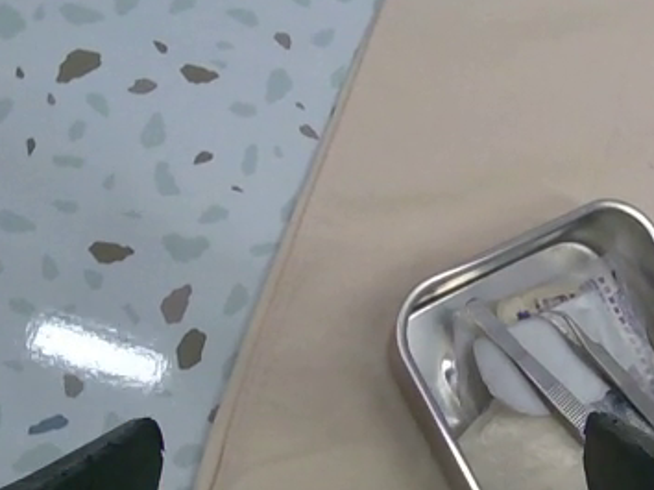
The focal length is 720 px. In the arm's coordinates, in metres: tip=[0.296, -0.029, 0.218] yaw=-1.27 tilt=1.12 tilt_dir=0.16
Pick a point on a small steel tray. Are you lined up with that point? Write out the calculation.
Small steel tray: pixel (608, 228)
Spot straight below the gripper: (273, 466)
Gap right in the picture ≈ 0.183 m
Gap up in the picture ≈ 0.135 m
Picture right, in the arm's axes = (cos(yaw), sin(yaw)) = (cos(-1.27), sin(-1.27)) = (0.296, -0.955)
Picture up, in the arm's axes = (-sin(yaw), cos(yaw)) = (0.955, 0.296)
Move = gap right × picture right + gap up × picture up = 0.183 × (0.296, -0.955) + 0.135 × (0.955, 0.296) = (0.183, -0.135) m
New position = tip + move = (0.296, -0.029) + (0.183, -0.135) = (0.479, -0.164) m
Length of the move = √(0.183² + (-0.135)²) = 0.227 m
Lined up (within 0.02 m)? 0.227 ≥ 0.02, so no
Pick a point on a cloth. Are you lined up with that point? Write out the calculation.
Cloth: pixel (579, 43)
Spot straight below the gripper: (273, 466)
Gap right in the picture ≈ 0.177 m
Gap up in the picture ≈ 0.260 m
Picture right, in the arm's axes = (cos(yaw), sin(yaw)) = (cos(-1.27), sin(-1.27)) = (0.296, -0.955)
Picture up, in the arm's axes = (-sin(yaw), cos(yaw)) = (0.955, 0.296)
Move = gap right × picture right + gap up × picture up = 0.177 × (0.296, -0.955) + 0.260 × (0.955, 0.296) = (0.301, -0.092) m
New position = tip + move = (0.296, -0.029) + (0.301, -0.092) = (0.597, -0.121) m
Length of the move = √(0.301² + (-0.092)²) = 0.315 m
Lined up (within 0.02 m)? 0.315 ≥ 0.02, so no
